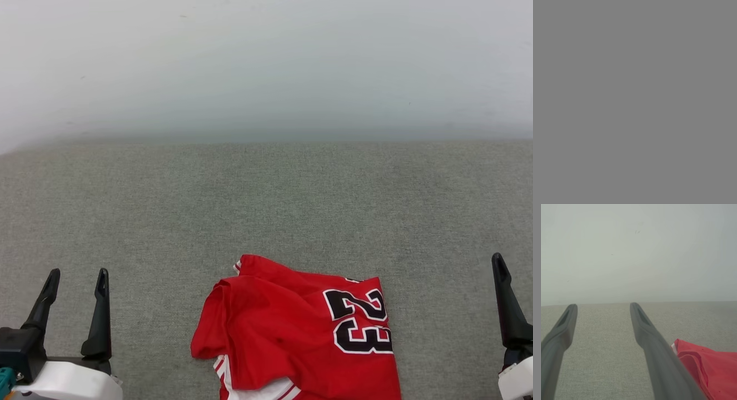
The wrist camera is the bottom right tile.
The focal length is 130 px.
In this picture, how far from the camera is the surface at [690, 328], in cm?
Around 39.3 cm.
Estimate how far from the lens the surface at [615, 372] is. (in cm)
Approximately 25.0 cm.
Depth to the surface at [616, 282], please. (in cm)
About 63.7 cm.
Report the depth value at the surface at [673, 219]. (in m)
That's 0.561 m.
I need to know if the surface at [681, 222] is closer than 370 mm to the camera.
no
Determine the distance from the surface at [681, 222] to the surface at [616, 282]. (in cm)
They're about 36.7 cm apart.
